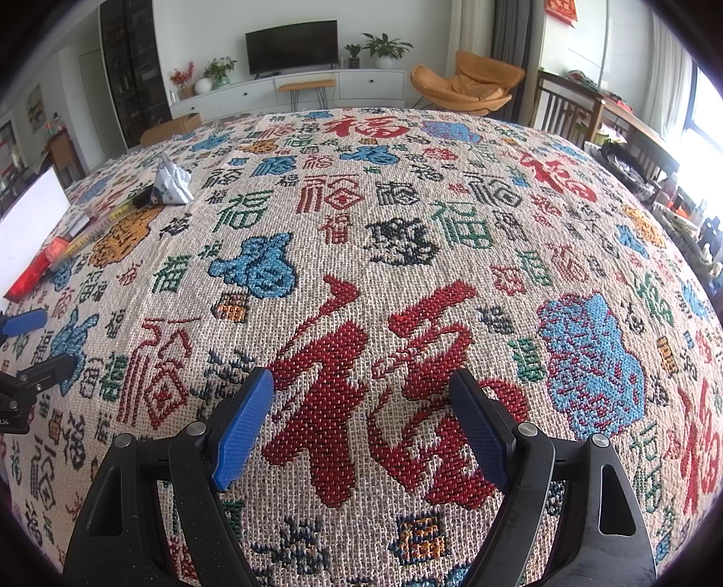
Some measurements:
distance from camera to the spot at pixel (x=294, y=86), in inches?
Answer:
72.2 in
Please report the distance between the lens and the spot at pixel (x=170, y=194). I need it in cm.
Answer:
21.2 cm
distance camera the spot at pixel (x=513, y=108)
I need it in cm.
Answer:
159.9 cm
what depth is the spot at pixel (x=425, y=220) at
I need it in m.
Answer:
0.189 m
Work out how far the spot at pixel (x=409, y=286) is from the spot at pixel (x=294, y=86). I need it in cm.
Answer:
253.9 cm
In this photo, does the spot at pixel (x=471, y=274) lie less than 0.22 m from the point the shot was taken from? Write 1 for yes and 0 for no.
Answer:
1
